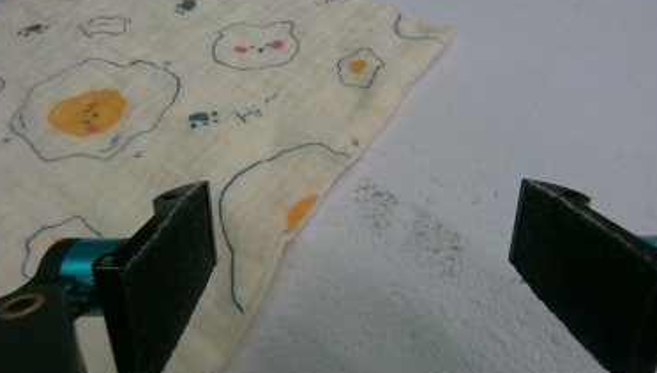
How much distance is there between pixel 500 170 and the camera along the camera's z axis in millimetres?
170

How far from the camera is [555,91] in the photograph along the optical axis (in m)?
0.204

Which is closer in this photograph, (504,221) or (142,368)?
(142,368)

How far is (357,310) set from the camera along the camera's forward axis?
0.131 m

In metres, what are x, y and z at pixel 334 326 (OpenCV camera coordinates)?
(0.002, 0.046, 0.127)

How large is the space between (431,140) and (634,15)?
19.2 cm

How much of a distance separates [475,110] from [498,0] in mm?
123

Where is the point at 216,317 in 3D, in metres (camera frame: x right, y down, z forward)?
(-0.038, 0.044, 0.128)

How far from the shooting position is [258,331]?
12.6 cm

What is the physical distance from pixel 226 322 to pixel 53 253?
6.6cm

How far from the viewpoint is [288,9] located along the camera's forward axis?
25.7 centimetres

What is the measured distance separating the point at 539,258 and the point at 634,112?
0.160 meters

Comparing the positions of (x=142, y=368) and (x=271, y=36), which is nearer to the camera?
(x=142, y=368)

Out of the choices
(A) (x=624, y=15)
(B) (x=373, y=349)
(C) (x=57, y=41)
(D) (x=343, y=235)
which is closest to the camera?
(B) (x=373, y=349)

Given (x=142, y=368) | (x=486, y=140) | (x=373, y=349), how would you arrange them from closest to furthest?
(x=142, y=368) < (x=373, y=349) < (x=486, y=140)

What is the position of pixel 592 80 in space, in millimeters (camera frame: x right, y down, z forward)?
(144, -58, 210)

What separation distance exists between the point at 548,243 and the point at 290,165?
0.110m

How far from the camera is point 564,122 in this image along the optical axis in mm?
189

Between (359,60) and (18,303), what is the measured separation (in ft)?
0.646

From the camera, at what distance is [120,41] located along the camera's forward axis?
0.764 feet

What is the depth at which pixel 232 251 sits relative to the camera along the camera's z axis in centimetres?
14.4

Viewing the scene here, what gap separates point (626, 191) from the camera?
0.163 metres

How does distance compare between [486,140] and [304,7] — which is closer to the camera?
[486,140]
